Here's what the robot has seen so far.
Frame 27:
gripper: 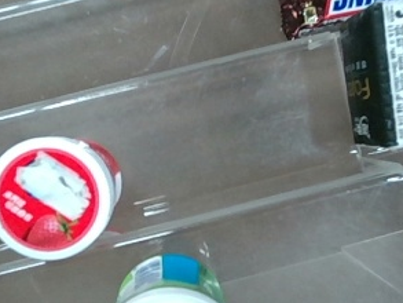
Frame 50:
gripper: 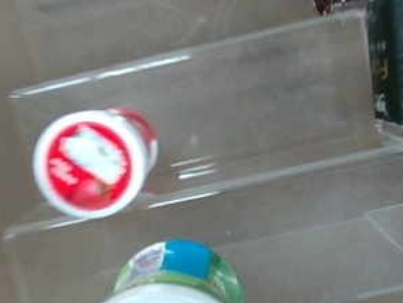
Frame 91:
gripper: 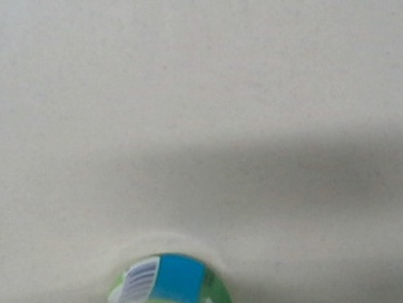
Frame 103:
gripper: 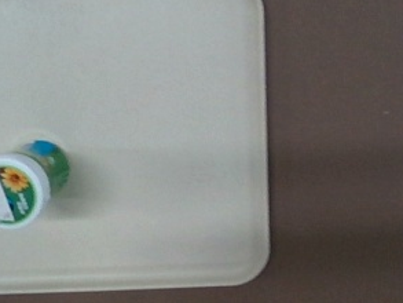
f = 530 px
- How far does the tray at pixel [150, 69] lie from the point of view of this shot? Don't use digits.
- forty-four centimetres
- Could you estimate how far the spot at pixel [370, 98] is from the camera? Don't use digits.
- forty-four centimetres
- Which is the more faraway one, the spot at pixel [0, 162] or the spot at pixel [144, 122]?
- the spot at pixel [144, 122]
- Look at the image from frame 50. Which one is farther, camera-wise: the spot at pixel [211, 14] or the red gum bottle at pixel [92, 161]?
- the spot at pixel [211, 14]
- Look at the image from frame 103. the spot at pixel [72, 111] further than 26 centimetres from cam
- yes
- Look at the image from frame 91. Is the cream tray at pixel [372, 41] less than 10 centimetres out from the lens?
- no
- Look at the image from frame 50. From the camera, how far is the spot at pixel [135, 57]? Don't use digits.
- forty-two centimetres
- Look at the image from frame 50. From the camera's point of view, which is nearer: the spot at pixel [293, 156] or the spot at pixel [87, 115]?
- the spot at pixel [87, 115]
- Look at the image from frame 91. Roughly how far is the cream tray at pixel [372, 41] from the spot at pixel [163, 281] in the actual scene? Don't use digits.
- eleven centimetres
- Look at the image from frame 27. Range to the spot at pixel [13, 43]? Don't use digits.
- thirty-nine centimetres
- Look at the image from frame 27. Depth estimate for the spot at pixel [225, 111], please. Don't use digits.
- thirty-nine centimetres
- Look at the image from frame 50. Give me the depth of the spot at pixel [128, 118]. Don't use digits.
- thirty-two centimetres
